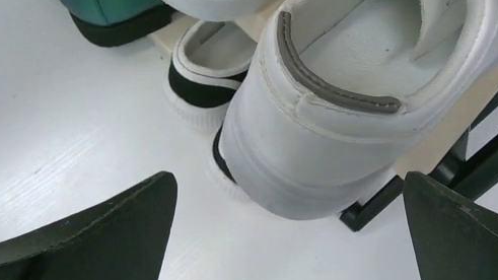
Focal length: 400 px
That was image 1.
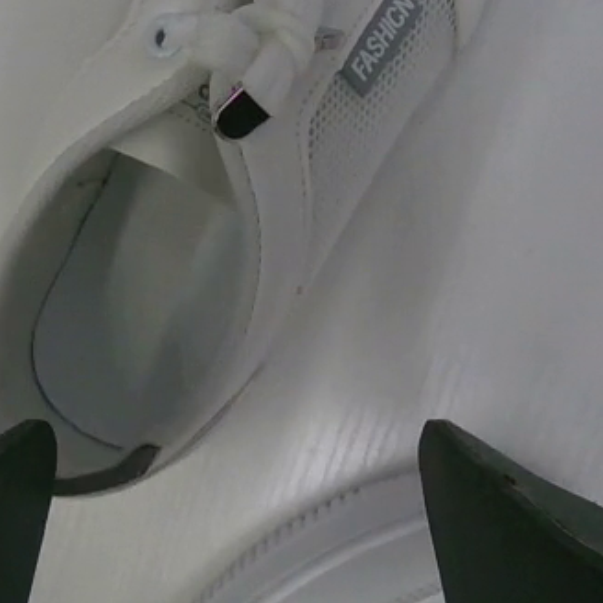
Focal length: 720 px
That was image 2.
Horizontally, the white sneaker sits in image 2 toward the left.
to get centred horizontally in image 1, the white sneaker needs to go left.
